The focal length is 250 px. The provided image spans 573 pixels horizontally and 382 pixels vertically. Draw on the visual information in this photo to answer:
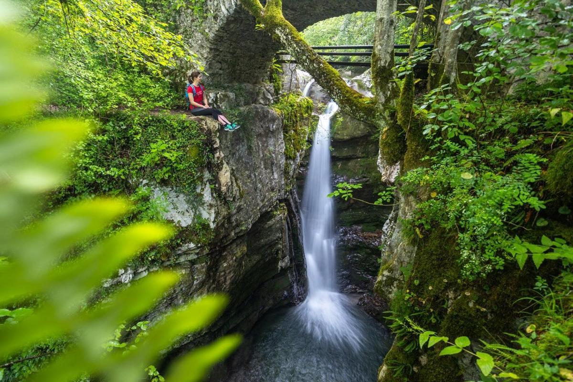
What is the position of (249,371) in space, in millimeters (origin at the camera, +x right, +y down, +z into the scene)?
(-797, 3893, 5352)

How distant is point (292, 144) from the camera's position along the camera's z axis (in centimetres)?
784

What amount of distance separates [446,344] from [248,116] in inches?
222

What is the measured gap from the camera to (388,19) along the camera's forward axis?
345 cm

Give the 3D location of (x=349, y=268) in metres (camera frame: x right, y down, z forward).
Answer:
(2.41, 2.97, 9.55)

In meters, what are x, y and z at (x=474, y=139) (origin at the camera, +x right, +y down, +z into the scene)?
(2.22, -0.60, 2.92)

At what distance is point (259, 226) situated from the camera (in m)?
6.62

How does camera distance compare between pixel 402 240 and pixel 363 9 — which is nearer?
pixel 402 240

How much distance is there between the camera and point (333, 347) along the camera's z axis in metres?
6.03

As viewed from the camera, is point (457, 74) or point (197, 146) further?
point (197, 146)

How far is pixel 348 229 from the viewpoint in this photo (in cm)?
1016

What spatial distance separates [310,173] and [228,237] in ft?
20.3

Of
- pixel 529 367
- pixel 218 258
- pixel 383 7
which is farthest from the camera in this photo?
pixel 218 258

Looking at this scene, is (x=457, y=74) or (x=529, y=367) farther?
(x=457, y=74)

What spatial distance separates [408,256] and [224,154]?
408 cm

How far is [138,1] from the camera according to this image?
6.04 m

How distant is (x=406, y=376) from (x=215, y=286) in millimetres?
3581

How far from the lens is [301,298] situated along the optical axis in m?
7.95

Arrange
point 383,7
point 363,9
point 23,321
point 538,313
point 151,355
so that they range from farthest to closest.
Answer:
point 363,9, point 383,7, point 538,313, point 151,355, point 23,321

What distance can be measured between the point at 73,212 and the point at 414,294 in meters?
3.46

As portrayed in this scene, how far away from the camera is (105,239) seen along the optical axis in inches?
15.1

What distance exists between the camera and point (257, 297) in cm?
690

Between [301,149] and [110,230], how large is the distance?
613cm
